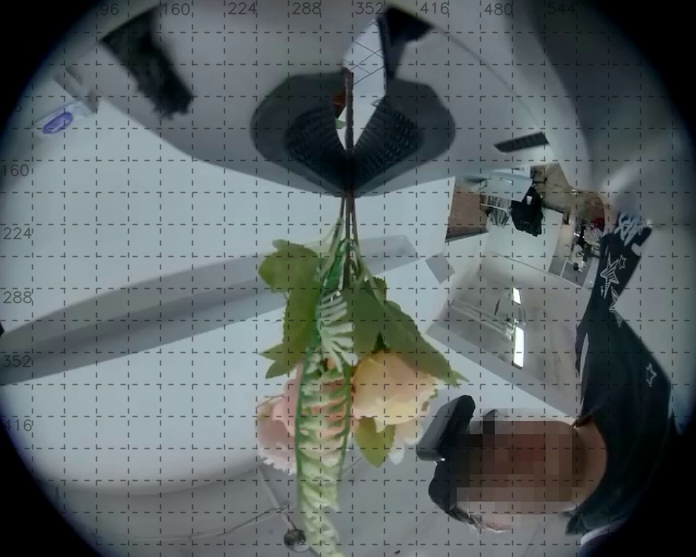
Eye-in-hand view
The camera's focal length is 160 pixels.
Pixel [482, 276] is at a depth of 463.9 centimetres.
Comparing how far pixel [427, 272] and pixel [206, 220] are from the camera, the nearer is pixel [206, 220].
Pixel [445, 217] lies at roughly 115.6 centimetres from the camera.
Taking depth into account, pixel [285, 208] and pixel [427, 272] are 100.6 centimetres apart.
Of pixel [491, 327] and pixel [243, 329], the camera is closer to pixel [243, 329].
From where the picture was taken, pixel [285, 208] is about 57.0 centimetres away.
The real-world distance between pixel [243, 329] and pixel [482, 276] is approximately 650.1 centimetres.
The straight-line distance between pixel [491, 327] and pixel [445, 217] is 278.5 centimetres.
